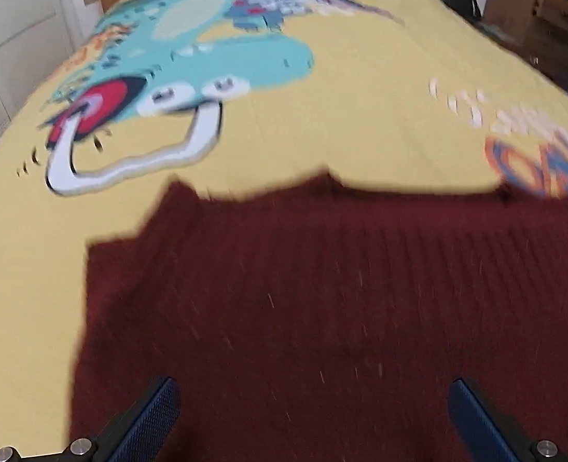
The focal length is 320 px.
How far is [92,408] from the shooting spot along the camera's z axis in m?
0.14

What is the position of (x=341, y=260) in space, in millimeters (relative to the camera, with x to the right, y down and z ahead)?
(34, 18, 189)

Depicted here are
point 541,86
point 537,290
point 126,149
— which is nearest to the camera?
point 537,290

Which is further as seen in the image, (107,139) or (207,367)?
(107,139)

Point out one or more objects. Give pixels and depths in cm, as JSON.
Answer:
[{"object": "yellow bedspread", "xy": [361, 107], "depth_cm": 35.9}, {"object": "dark red knitted garment", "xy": [336, 340], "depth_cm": 15.6}]

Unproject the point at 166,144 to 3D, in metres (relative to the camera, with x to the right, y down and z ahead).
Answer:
(-0.130, -0.099, 0.332)

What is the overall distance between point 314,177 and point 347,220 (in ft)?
0.15

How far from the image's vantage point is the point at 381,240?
7.73 inches

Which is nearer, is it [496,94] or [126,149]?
[126,149]

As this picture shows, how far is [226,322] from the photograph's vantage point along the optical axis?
167 millimetres

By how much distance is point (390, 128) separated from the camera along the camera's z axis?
32.7cm

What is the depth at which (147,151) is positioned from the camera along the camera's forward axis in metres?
0.33

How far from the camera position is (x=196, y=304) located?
6.86 inches

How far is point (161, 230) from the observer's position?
0.21m

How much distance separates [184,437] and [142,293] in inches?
3.52

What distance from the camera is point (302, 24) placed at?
25.27 inches

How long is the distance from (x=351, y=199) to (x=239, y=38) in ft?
1.79

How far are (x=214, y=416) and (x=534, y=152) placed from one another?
1.469ft
